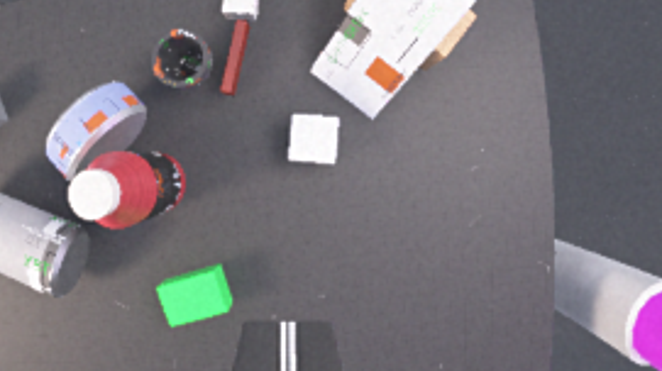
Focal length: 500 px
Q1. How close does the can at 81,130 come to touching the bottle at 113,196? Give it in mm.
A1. 13 mm

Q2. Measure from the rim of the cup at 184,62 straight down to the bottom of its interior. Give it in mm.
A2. 46 mm

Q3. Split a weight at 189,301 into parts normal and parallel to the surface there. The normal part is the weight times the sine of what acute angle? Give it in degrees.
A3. 90 degrees

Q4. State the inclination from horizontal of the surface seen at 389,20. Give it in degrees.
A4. 50 degrees

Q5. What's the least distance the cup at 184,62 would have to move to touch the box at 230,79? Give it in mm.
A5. 11 mm

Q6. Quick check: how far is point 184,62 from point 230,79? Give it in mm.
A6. 52 mm

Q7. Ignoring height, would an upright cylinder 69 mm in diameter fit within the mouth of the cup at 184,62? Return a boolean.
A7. false

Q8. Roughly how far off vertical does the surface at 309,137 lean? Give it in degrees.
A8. 90 degrees

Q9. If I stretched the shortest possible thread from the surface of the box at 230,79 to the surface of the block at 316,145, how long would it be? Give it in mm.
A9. 53 mm

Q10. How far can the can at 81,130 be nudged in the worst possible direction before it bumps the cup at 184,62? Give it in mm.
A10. 24 mm

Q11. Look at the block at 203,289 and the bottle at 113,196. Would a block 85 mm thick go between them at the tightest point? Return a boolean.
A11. false

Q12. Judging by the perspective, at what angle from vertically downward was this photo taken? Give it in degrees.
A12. 4 degrees

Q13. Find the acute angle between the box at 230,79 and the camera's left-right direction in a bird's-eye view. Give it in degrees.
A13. 78 degrees

